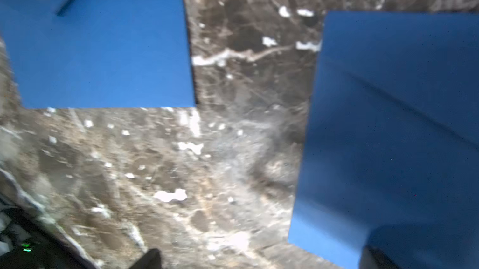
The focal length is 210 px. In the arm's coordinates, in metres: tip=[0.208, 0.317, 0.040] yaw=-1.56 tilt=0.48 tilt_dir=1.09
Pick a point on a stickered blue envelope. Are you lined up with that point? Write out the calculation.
Stickered blue envelope: at (437, 136)
Where the gripper would land: (283, 219)
Error right in the picture: about 0.061 m
Error up in the picture: about 0.052 m
Picture right, in the arm's axes = (cos(yaw), sin(yaw)) = (cos(-1.56), sin(-1.56)) = (0.011, -1.000)
Picture up, in the arm's axes = (-sin(yaw), cos(yaw)) = (1.000, 0.011)
Move = error right * picture right + error up * picture up = 0.061 * (0.011, -1.000) + 0.052 * (1.000, 0.011) = (0.053, -0.060) m
Target = tip + move = (0.208, 0.317) + (0.053, -0.060) = (0.261, 0.257) m
Distance to move = sqrt(0.053^2 + (-0.060)^2) = 0.080 m
Lined up (within 0.02 m)? 0.080 >= 0.02, so no
